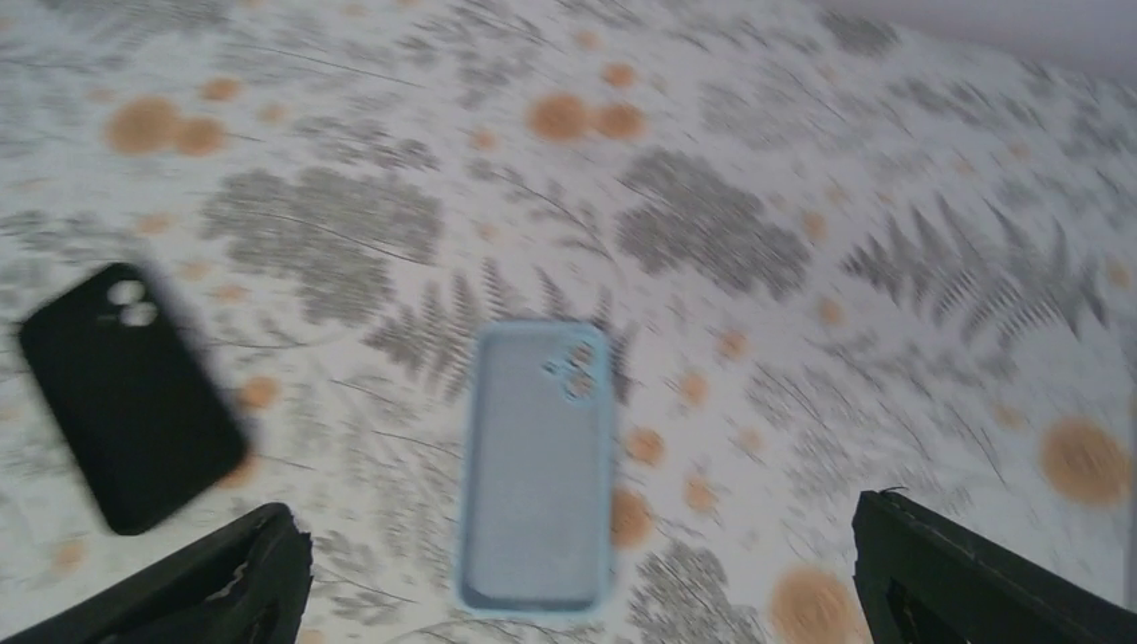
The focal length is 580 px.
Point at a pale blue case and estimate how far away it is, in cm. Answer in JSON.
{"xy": [534, 544], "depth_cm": 29.6}
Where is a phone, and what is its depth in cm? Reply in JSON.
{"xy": [144, 415], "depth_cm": 31.8}
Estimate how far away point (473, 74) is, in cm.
39.5
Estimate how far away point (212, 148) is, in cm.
37.7
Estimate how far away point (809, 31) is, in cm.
40.6
